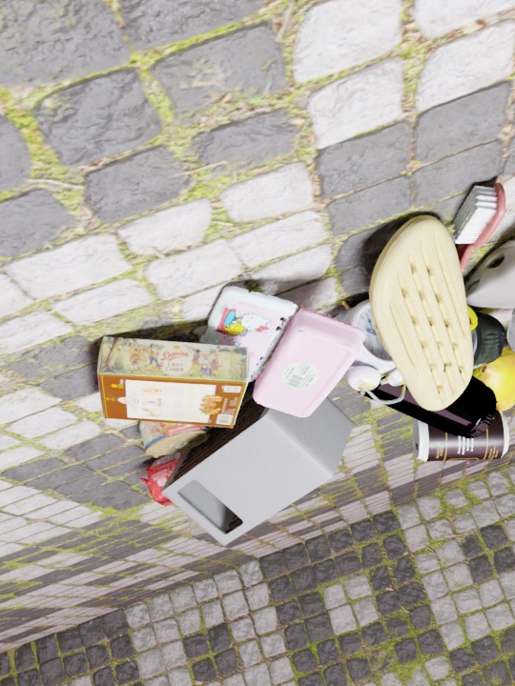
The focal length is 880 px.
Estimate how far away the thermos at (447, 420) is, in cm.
116.7
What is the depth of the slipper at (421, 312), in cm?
92.2
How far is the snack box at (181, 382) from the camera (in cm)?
91.4
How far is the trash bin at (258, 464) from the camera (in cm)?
116.0
